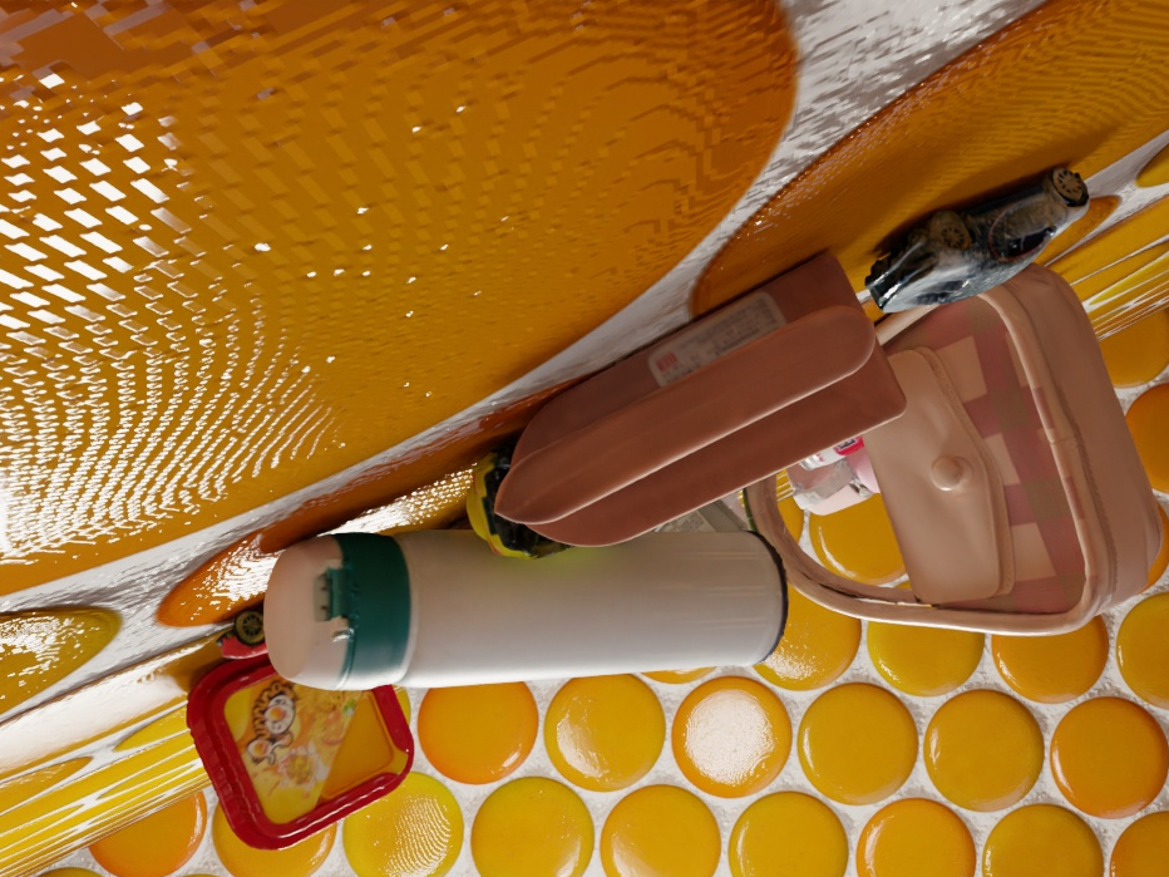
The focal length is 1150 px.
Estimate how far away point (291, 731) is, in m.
0.671
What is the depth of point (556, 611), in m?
0.467
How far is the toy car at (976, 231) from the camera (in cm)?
46.1
